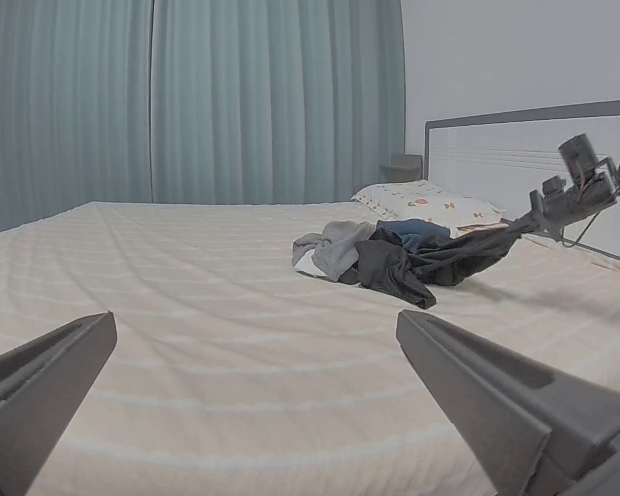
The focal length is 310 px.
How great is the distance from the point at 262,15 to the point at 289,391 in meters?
1.99

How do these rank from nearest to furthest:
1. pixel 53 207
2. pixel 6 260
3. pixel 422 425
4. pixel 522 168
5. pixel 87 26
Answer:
pixel 422 425 < pixel 6 260 < pixel 522 168 < pixel 87 26 < pixel 53 207

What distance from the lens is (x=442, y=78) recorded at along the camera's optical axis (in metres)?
1.48

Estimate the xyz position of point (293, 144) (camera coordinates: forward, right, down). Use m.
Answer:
(1.851, -0.096, -0.641)

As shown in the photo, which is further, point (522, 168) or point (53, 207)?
point (53, 207)

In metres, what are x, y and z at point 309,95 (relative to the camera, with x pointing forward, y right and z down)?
(1.775, 0.021, -0.944)

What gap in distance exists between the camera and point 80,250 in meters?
0.78

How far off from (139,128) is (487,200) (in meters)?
1.95

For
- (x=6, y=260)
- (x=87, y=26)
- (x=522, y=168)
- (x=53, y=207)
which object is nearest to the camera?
(x=6, y=260)

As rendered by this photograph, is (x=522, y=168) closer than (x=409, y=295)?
No

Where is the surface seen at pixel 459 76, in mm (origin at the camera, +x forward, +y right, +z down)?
(1338, 796, -810)

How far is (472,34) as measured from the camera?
1159 mm

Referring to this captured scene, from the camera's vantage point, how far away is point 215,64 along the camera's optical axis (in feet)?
5.18

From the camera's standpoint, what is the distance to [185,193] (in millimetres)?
1806

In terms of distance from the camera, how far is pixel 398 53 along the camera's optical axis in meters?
1.81

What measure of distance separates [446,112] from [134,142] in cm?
186.4

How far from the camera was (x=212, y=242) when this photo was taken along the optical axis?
99.1 cm

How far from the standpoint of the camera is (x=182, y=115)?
164.2cm

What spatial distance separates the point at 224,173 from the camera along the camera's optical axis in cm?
181.9

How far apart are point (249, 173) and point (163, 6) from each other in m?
1.25

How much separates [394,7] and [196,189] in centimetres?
185.2

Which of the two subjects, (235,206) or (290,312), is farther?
(235,206)

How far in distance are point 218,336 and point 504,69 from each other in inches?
55.10
